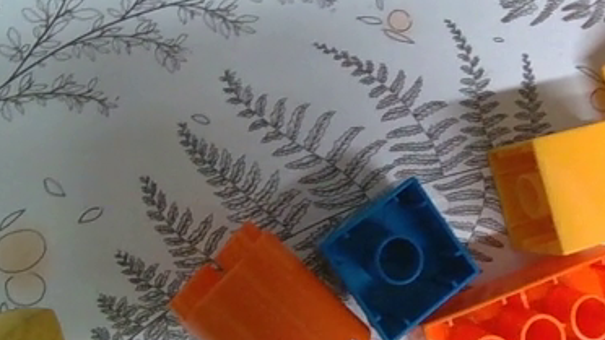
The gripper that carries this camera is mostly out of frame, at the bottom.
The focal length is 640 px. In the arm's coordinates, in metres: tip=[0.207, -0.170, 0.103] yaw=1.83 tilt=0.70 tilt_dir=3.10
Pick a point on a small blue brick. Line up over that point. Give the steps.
Small blue brick: at (399, 261)
Spot straight below the gripper: (313, 296)
Gap right in the picture ≈ 0.024 m
Gap up in the picture ≈ 0.007 m
Picture right, in the arm's axes = (cos(yaw), sin(yaw)) = (cos(1.83), sin(1.83)) = (-0.256, 0.967)
Picture up, in the arm's axes = (-sin(yaw), cos(yaw)) = (-0.967, -0.256)
Move = gap right × picture right + gap up × picture up = 0.024 × (-0.256, 0.967) + 0.007 × (-0.967, -0.256) = (-0.013, 0.021) m
Goal = tip + move = (0.207, -0.170) + (-0.013, 0.021) = (0.194, -0.149) m
Distance to move = √((-0.013)² + 0.021²) = 0.025 m
Lined up before moving (within 0.02 m)? 0.025 ≥ 0.02, so no
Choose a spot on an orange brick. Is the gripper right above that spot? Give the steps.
Orange brick: at (267, 321)
Spot straight below the gripper: (313, 296)
Gap right in the picture ≈ -0.012 m
Gap up in the picture ≈ -0.006 m
Picture right, in the arm's axes = (cos(yaw), sin(yaw)) = (cos(1.83), sin(1.83)) = (-0.256, 0.967)
Picture up, in the arm's axes = (-sin(yaw), cos(yaw)) = (-0.967, -0.256)
Move = gap right × picture right + gap up × picture up = -0.012 × (-0.256, 0.967) + (-0.006) × (-0.967, -0.256) = (0.009, -0.010) m
Goal = tip + move = (0.207, -0.170) + (0.009, -0.010) = (0.216, -0.180) m
Distance to move = √(0.009² + (-0.010)²) = 0.013 m
Lined up (within 0.02 m)? 0.013 < 0.02, so yes
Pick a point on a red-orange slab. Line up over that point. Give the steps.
Red-orange slab: at (540, 337)
Spot straight below the gripper: (313, 296)
Gap right in the picture ≈ 0.064 m
Gap up in the picture ≈ -0.014 m
Picture right, in the arm's axes = (cos(yaw), sin(yaw)) = (cos(1.83), sin(1.83)) = (-0.256, 0.967)
Picture up, in the arm's axes = (-sin(yaw), cos(yaw)) = (-0.967, -0.256)
Move = gap right × picture right + gap up × picture up = 0.064 × (-0.256, 0.967) + (-0.014) × (-0.967, -0.256) = (-0.003, 0.065) m
Goal = tip + move = (0.207, -0.170) + (-0.003, 0.065) = (0.204, -0.105) m
Distance to move = √((-0.003)² + 0.065²) = 0.065 m
Lined up before moving (within 0.02 m)? 0.065 ≥ 0.02, so no
